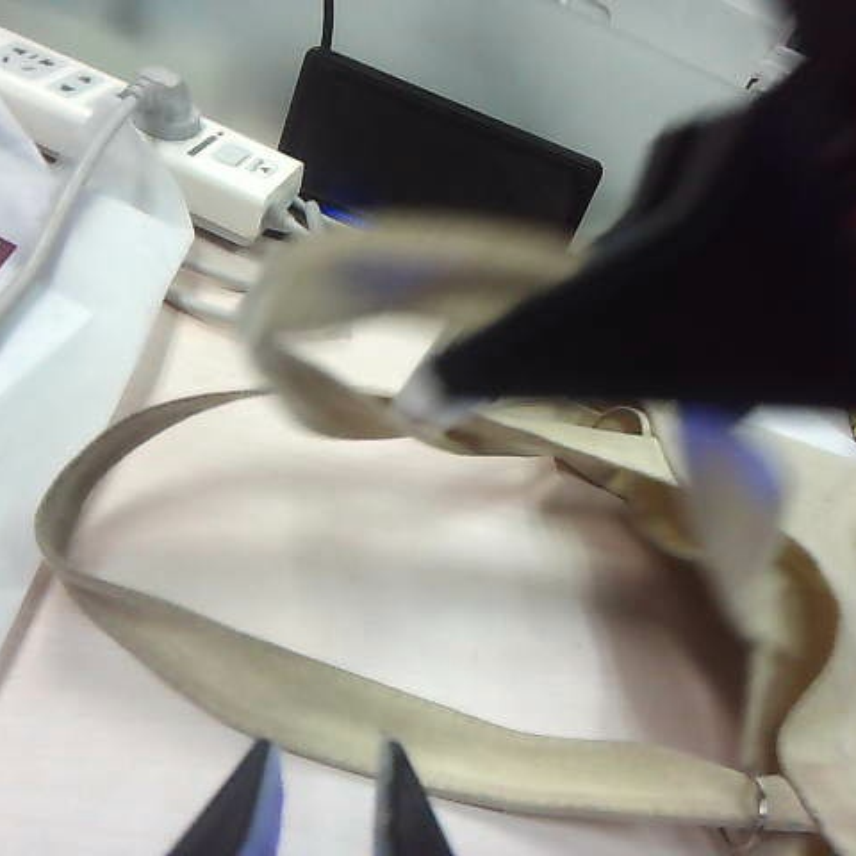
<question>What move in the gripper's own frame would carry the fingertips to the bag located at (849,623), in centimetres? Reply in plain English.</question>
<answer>Measured from the fingertips in the end effector's frame, the bag located at (849,623) lies 17 centimetres to the right, 12 centimetres down and 16 centimetres forward.</answer>
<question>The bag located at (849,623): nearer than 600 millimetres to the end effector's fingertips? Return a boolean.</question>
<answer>True</answer>
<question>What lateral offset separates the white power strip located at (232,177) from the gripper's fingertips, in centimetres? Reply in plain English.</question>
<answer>Compared with the fingertips, the white power strip located at (232,177) sits off to the side by 9 centimetres to the left.</answer>
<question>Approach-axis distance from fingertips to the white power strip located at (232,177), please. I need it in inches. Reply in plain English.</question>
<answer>The approach depth from the fingertips to the white power strip located at (232,177) is about 15 inches.</answer>
